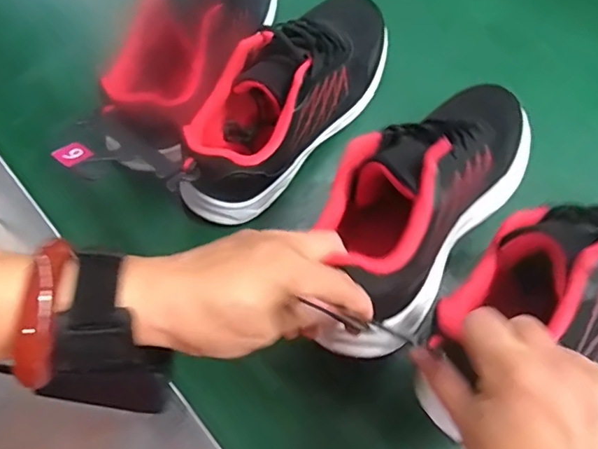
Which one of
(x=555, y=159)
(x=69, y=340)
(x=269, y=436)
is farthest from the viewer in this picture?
(x=555, y=159)

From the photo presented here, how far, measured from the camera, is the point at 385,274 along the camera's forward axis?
320 mm

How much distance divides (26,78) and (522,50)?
1.643 feet

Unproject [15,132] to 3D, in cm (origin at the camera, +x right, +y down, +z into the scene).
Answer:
(-26.6, -8.6, 48.8)

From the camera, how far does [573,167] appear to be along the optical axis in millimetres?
476

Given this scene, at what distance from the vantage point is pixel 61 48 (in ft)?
1.83

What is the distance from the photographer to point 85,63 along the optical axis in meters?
0.55

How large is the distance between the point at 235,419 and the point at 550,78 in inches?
16.81

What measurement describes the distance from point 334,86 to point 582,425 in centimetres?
31.8

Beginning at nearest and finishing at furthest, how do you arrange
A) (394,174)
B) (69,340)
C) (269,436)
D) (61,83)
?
(69,340)
(394,174)
(269,436)
(61,83)

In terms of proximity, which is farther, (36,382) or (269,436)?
(269,436)

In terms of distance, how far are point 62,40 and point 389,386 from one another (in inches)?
19.13

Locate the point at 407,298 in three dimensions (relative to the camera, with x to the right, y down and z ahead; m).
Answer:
(0.069, 0.047, 0.339)

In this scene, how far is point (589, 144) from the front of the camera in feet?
1.60

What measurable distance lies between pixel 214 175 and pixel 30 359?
0.20 m

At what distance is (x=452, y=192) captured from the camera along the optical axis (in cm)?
35.0

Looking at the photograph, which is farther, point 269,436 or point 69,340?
point 269,436

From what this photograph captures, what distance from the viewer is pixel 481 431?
0.848 feet

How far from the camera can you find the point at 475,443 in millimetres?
259

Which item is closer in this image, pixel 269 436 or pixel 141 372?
pixel 141 372

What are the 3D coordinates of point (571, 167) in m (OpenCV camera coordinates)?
(0.243, -0.051, 0.475)

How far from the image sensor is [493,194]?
0.41 m

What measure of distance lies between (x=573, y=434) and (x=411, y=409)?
16.6cm
